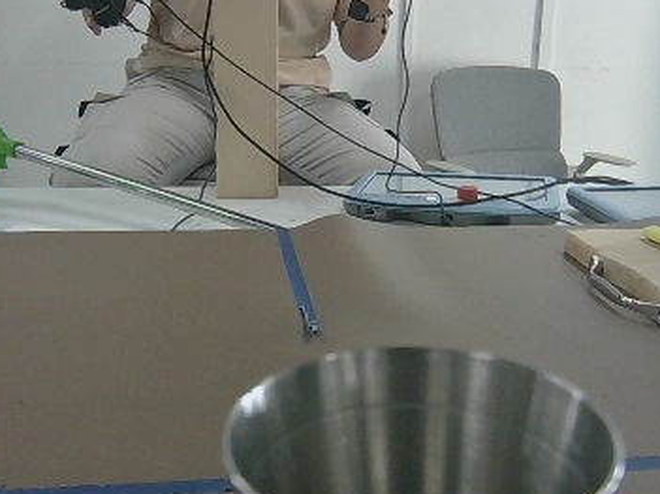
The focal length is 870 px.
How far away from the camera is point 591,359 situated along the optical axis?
0.469 m

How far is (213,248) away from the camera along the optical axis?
66.6 centimetres

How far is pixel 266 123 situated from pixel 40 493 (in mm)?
1001

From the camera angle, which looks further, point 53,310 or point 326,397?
point 53,310

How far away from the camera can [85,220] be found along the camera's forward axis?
1.166 metres

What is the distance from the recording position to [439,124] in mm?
2500

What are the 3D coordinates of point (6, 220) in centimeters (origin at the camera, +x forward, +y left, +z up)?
(115.8, 42.6, 3.5)

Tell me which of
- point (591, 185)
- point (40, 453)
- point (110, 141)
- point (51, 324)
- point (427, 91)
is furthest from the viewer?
point (427, 91)

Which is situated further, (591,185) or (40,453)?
(591,185)

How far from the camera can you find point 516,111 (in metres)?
2.591

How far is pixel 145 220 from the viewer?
117.2 cm

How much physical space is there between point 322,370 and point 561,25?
263.2 cm

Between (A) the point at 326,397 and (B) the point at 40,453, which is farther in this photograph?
(B) the point at 40,453

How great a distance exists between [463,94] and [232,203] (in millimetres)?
1383

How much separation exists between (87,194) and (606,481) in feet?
4.025

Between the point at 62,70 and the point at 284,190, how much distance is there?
51.65 inches

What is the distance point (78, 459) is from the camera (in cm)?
36.0

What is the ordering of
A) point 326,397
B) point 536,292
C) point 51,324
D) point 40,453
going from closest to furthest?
point 326,397
point 40,453
point 51,324
point 536,292

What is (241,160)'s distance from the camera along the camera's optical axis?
130.4 cm

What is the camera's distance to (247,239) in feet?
2.287

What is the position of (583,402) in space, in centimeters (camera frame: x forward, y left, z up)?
(23.3, -6.8, -4.2)

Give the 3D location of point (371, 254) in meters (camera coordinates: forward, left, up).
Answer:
(0.657, -0.031, -0.006)

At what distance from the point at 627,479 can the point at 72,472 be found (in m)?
0.221
